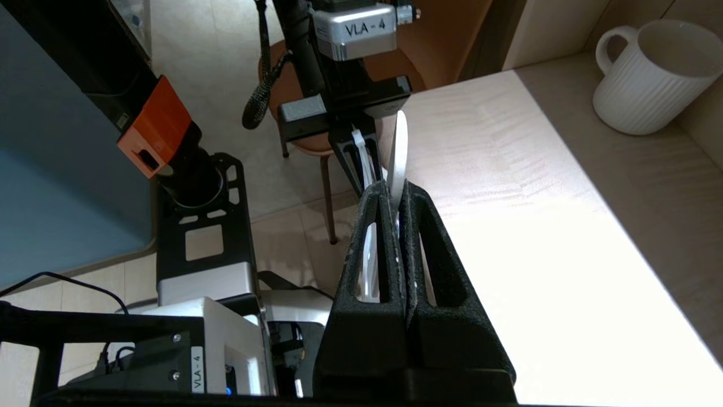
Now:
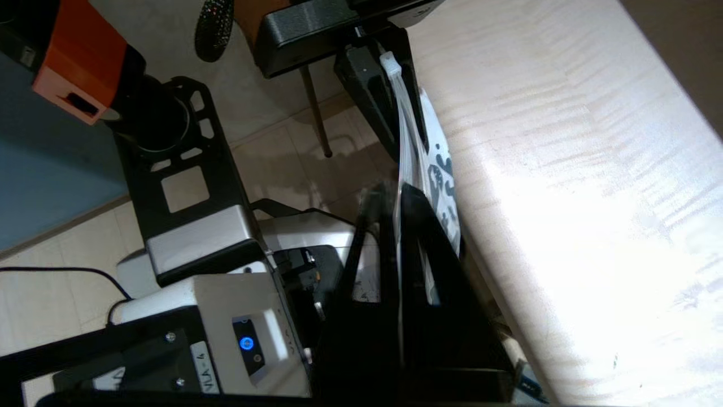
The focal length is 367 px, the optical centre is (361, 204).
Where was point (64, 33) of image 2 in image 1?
[154, 109]
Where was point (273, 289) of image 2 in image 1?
[261, 343]
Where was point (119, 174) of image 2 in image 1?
[141, 230]
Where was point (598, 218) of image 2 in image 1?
[540, 299]
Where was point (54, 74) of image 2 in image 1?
[137, 134]
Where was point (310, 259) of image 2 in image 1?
[299, 336]
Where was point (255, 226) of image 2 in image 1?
[256, 285]
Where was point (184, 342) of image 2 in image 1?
[187, 343]
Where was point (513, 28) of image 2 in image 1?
[484, 148]
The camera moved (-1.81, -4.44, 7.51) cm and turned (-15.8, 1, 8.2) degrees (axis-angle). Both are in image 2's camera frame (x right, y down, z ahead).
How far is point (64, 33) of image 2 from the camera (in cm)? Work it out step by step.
In image 1: (154, 109)
Lens distortion: small
Corrected for the turn = (154, 109) rotated by (15.8, -1, -8.2) degrees = (102, 25)
Shift in x = 102 - 64 = 38 px
Pixels from centre = 102 - 361 = -259 px
Depth = (focal length * move right - pixels from centre * move ahead) / shift = (367 * (-1.81) - (-259) * 7.51) / 38 = (-664.27 - (-1945.09)) / 38 = 1280.82 / 38 = 33.7 cm
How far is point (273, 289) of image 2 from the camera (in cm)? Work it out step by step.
In image 1: (261, 343)
Lens distortion: small
Corrected for the turn = (261, 343) rotated by (15.8, -1, -8.2) degrees = (274, 249)
Shift in y = 249 - 289 = -40 px
Pixels from centre = 249 - 204 = 45 px
Depth = (focal length * move down - pixels from centre * move ahead) / shift = (367 * (-4.44) - 45 * 7.51) / (-40) = (-1629.48 - 337.95) / (-40) = -1967.43 / (-40) = 49.2 cm
